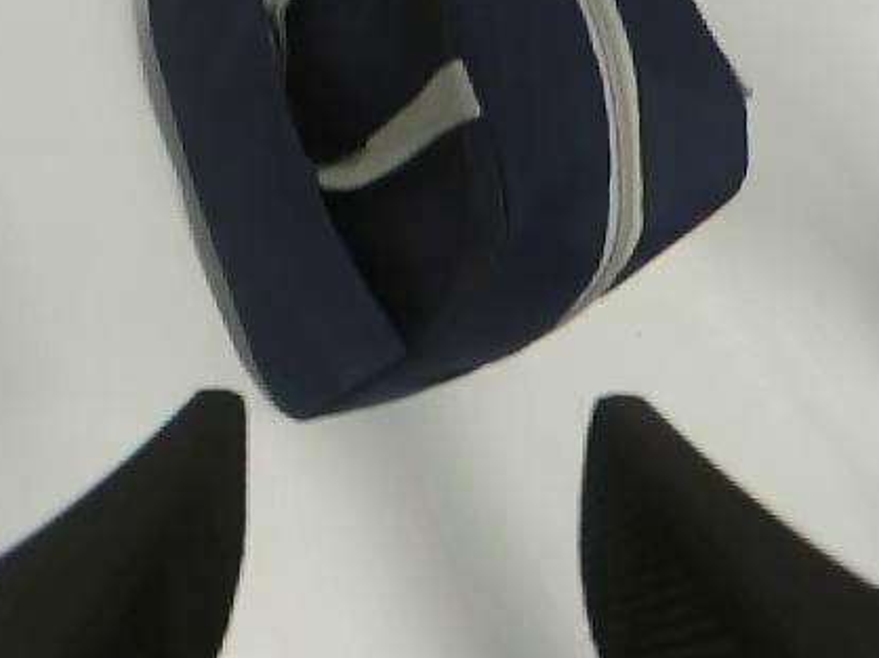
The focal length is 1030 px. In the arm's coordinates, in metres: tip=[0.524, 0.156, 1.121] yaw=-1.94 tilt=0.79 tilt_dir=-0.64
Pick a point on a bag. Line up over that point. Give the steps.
Bag: at (448, 68)
Spot straight below the gripper: (191, 598)
Gap right in the picture ≈ 0.052 m
Gap up in the picture ≈ 0.153 m
Picture right, in the arm's axes = (cos(yaw), sin(yaw)) = (cos(-1.94), sin(-1.94)) = (-0.361, -0.933)
Picture up, in the arm's axes = (-sin(yaw), cos(yaw)) = (0.933, -0.361)
Move = gap right × picture right + gap up × picture up = 0.052 × (-0.361, -0.933) + 0.153 × (0.933, -0.361) = (0.124, -0.104) m
Goal = tip + move = (0.524, 0.156) + (0.124, -0.104) = (0.648, 0.052) m
Distance to move = √(0.124² + (-0.104)²) = 0.162 m
Lined up before the move (within 0.02 m)? 0.162 ≥ 0.02, so no
